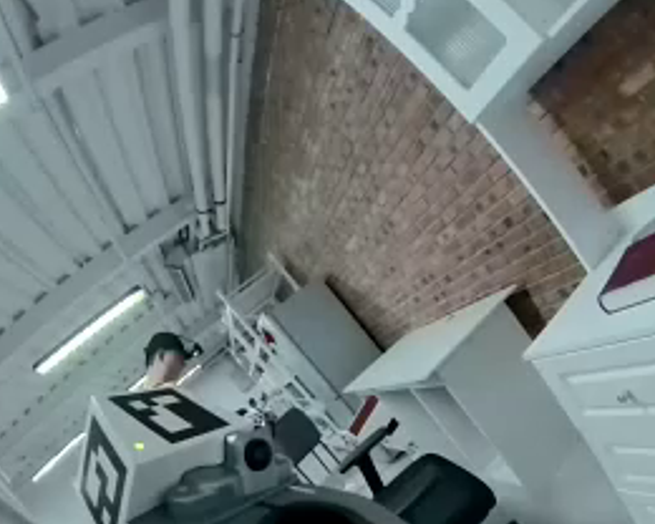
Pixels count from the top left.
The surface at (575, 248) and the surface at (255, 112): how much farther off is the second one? The depth offset of the surface at (255, 112) relative to the surface at (575, 248) is 1.59 m.
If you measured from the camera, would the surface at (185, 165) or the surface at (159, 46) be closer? Of the surface at (185, 165) and the surface at (159, 46), the lower depth value goes to the surface at (159, 46).
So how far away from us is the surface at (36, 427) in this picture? Along the camera's viewing axis, the surface at (36, 427) is 4.02 m out.
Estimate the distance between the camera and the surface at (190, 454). The estimated depth of the surface at (190, 454) from the camera is 0.17 m.
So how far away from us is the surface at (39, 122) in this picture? The distance from the camera to the surface at (39, 122) is 1.87 m.
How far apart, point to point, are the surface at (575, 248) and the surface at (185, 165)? The distance from the surface at (575, 248) to the surface at (185, 165) is 3.06 m.
